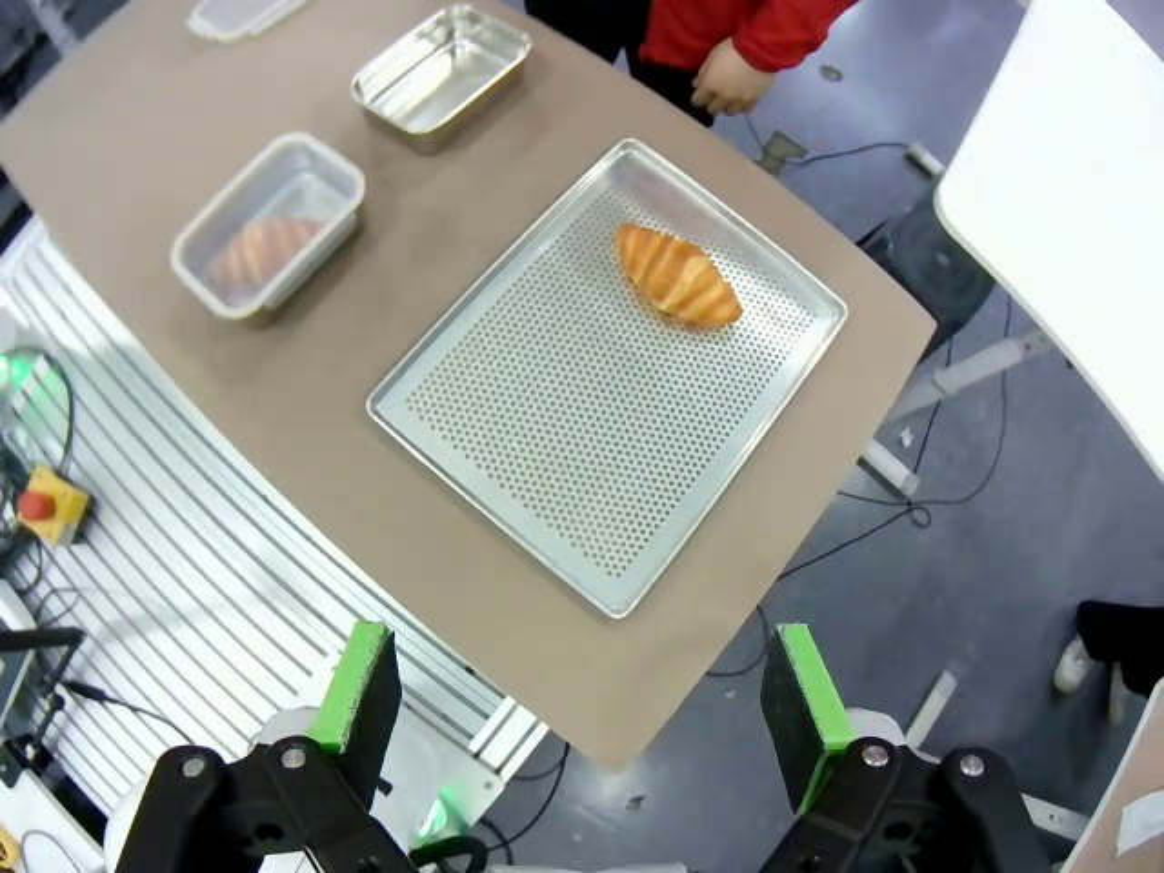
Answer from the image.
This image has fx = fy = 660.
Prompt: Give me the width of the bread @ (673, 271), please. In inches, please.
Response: 2.7in

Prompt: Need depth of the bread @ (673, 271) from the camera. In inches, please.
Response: 23.7in

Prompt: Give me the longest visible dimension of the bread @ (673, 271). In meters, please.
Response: 0.138m

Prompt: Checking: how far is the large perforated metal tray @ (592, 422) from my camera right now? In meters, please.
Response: 0.613m

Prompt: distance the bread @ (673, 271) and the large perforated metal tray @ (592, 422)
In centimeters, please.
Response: 16.2cm

